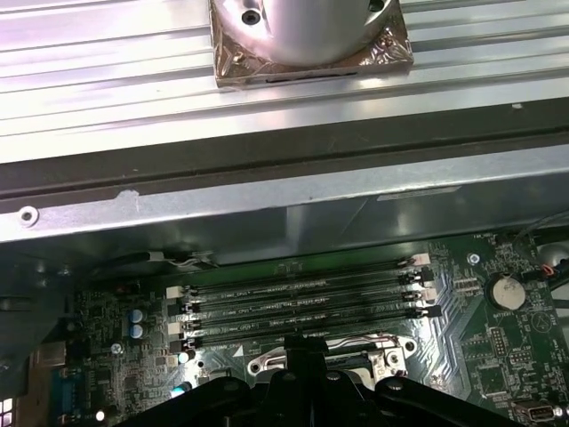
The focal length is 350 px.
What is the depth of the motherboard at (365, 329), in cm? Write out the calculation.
Real size ≈ 30.4 cm
Edges: (71, 329), (560, 329)
Size in pixels = 560 - 71 = 489 px
Depth = focal length · real size / size in pixels = 350 · 30.4 / 489 = 21.8 cm
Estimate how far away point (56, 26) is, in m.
0.30
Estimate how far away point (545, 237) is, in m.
0.25
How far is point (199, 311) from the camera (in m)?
0.22
